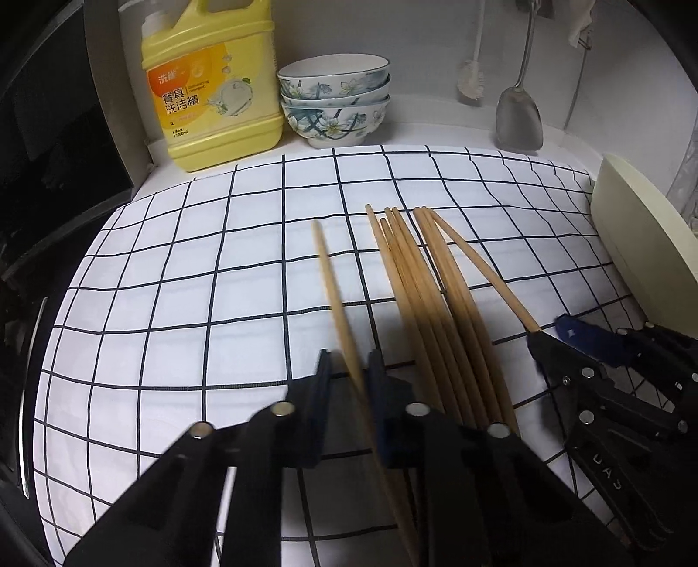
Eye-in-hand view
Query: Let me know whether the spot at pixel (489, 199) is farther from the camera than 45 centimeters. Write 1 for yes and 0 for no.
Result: 0
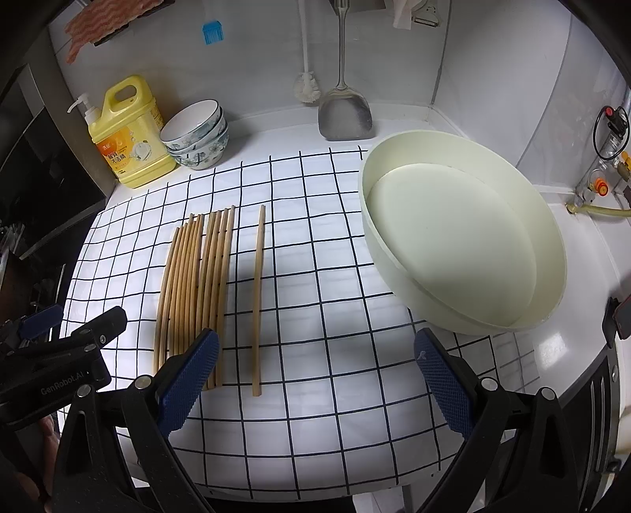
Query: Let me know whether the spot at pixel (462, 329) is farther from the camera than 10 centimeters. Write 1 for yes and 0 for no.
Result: 1
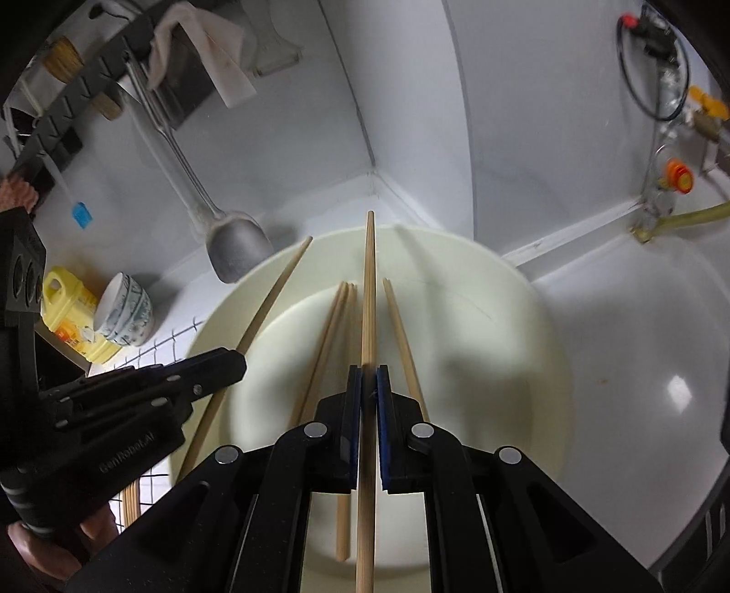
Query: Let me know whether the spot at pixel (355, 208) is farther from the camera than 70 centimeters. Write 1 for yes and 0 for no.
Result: 0
